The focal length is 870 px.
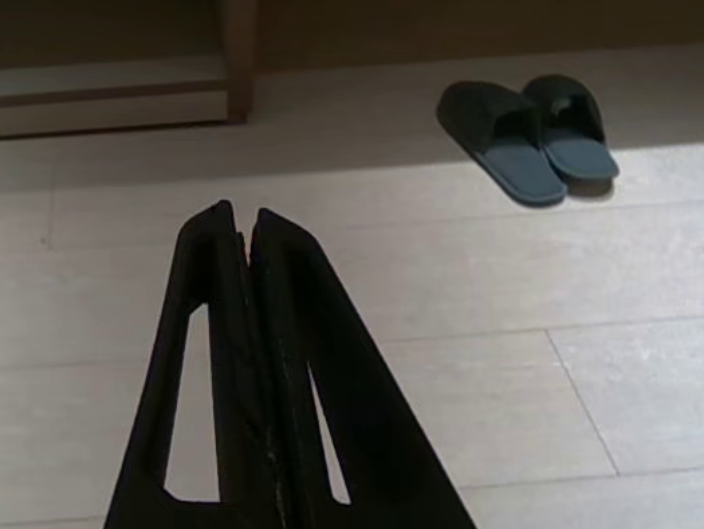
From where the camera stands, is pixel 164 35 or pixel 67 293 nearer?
pixel 67 293

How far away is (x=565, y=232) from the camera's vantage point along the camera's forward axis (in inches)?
46.25

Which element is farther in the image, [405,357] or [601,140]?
[601,140]

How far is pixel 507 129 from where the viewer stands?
4.231ft

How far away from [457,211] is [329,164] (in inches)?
7.46

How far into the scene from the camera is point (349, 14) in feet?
5.075

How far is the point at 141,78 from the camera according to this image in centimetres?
123.1

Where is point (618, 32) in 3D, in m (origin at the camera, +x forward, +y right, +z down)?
(1.563, 0.436, -0.389)

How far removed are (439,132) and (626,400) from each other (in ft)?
1.638

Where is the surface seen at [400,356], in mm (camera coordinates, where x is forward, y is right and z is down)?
(990, 49, 101)

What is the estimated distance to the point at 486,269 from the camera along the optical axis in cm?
111.4

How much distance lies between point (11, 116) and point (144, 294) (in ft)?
1.293

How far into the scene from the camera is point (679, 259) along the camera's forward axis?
115.8 centimetres

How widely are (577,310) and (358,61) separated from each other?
1.922ft

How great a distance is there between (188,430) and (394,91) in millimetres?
732

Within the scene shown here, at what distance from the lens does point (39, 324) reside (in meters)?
0.963

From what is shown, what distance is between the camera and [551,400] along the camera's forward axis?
0.968 meters

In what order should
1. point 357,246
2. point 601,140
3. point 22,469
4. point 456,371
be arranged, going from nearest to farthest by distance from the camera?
point 22,469
point 456,371
point 357,246
point 601,140

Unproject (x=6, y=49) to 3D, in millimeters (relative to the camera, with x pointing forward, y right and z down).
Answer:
(1256, -527, -332)

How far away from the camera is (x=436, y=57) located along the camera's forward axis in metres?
1.468

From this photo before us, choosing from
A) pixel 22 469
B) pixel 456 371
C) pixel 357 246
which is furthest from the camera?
pixel 357 246

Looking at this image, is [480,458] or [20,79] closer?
[480,458]

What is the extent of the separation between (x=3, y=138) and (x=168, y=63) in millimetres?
270
